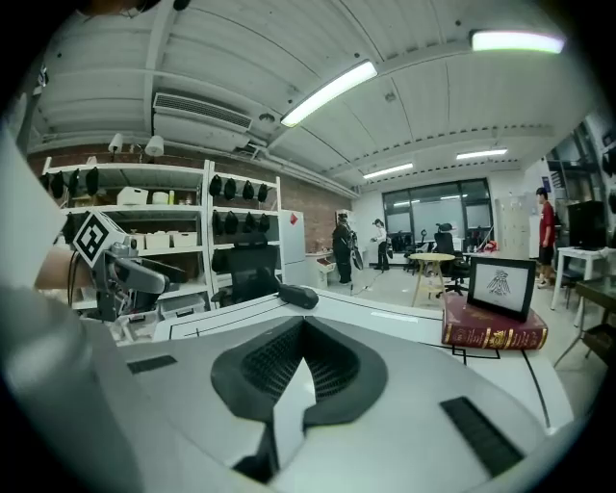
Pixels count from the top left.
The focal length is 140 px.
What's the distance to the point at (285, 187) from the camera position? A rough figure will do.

304 cm

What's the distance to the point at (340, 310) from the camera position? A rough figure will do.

41 cm

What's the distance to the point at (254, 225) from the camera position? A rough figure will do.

173 cm

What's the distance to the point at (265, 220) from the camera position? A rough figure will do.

182 cm

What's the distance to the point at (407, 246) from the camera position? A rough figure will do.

418 cm

